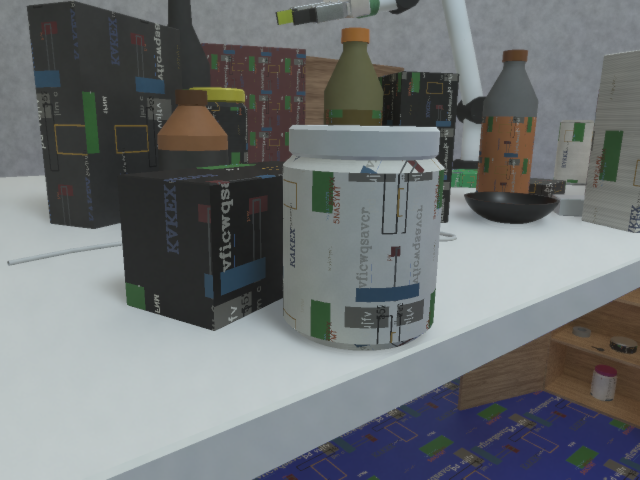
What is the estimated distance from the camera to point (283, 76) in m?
0.776

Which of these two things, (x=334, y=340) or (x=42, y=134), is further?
(x=42, y=134)

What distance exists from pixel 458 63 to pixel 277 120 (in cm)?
46.7

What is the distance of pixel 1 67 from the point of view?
3.539m

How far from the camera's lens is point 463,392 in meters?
1.805

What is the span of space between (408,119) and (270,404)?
402mm

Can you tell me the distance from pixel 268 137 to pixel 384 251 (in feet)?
1.960

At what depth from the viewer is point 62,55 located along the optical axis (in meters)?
0.475

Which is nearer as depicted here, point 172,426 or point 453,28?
point 172,426

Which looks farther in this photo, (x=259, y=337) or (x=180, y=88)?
(x=180, y=88)

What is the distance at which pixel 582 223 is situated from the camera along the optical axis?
1.899 feet

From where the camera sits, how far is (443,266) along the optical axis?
15.46 inches

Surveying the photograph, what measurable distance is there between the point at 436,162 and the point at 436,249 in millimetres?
43

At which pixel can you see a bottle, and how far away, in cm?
[508, 129], 62.3 cm

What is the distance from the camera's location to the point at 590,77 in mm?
3377

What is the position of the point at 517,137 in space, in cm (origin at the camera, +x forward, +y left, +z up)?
(62.4, -24.7, 12.8)

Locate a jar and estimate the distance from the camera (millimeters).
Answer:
(361, 233), 225 millimeters

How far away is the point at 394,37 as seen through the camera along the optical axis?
11.076 ft

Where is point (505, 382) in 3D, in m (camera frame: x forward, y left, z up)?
(1.879, -0.698, -0.536)
